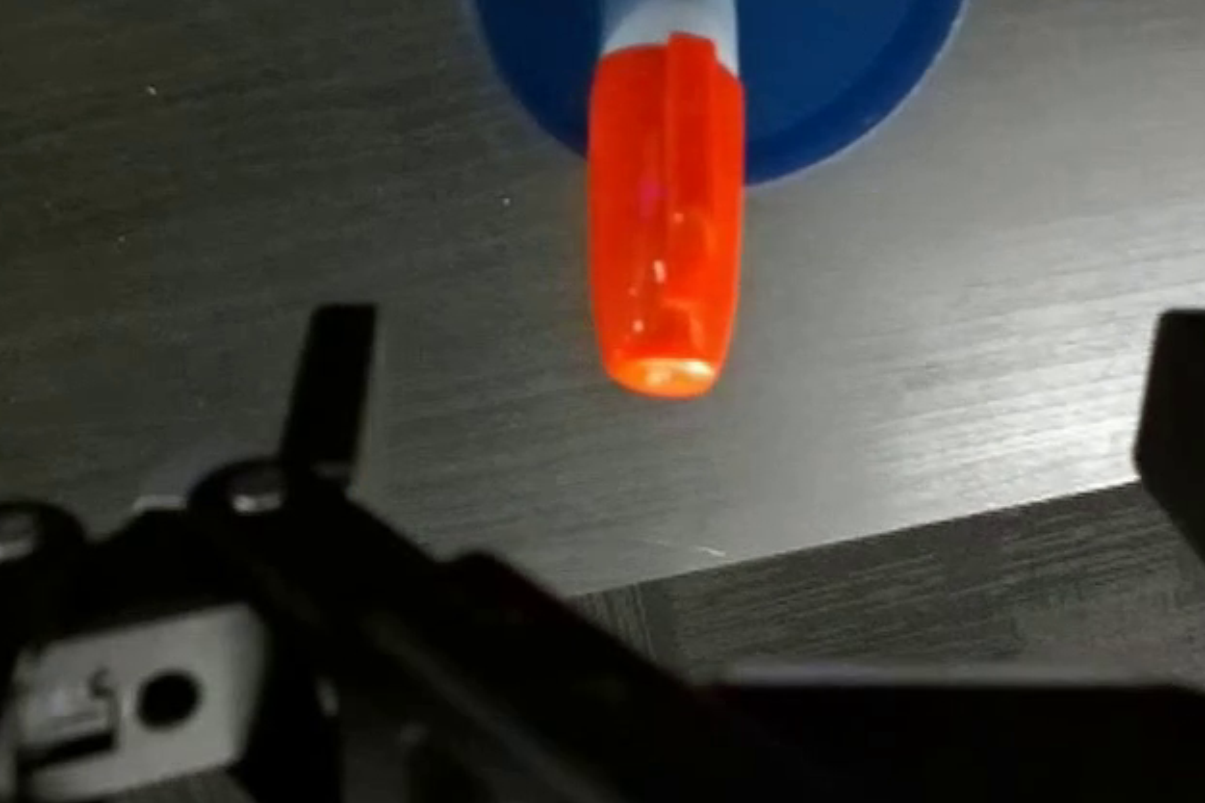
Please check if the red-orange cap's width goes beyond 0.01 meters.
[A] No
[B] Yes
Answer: B
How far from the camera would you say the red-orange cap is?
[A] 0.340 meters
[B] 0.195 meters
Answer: B
